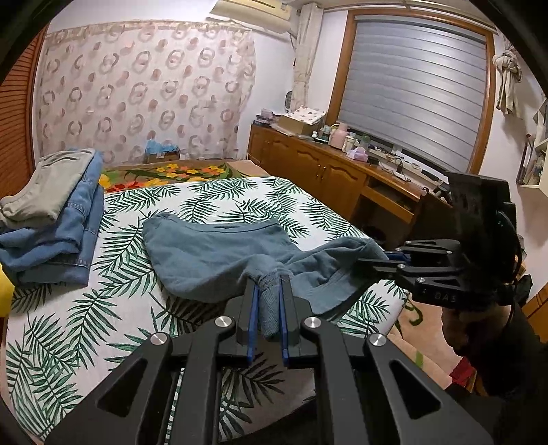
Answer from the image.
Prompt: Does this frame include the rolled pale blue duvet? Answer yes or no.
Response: No

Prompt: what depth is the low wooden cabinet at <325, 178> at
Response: 5.1 ft

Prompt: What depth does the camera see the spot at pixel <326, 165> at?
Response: 5.0 ft

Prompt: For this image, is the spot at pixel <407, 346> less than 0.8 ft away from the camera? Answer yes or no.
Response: No

